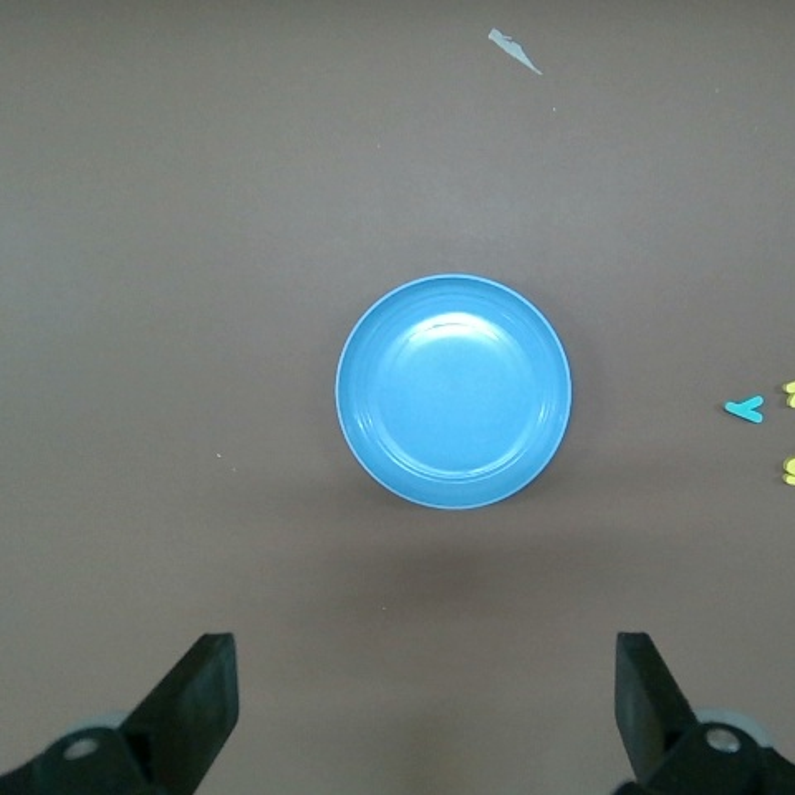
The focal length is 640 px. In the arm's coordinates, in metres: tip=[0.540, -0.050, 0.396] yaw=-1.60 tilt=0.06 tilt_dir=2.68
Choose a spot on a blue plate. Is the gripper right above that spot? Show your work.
Blue plate: at (454, 373)
Going straight down, the gripper lands at: (468, 412)
Offset right in the image: about -0.011 m
Offset up in the image: about 0.034 m
Image right, in the arm's axes = (cos(yaw), sin(yaw)) = (cos(-1.60), sin(-1.60)) = (-0.029, -1.000)
Image up, in the arm's axes = (-sin(yaw), cos(yaw)) = (1.000, -0.029)
Move = offset right * image right + offset up * image up = -0.011 * (-0.029, -1.000) + 0.034 * (1.000, -0.029) = (0.034, 0.010) m
Target = tip + move = (0.540, -0.050) + (0.034, 0.010) = (0.574, -0.040) m
Distance to move = sqrt(0.034^2 + 0.010^2) = 0.035 m
Lined up (within 0.02 m)? 0.035 >= 0.02, so no
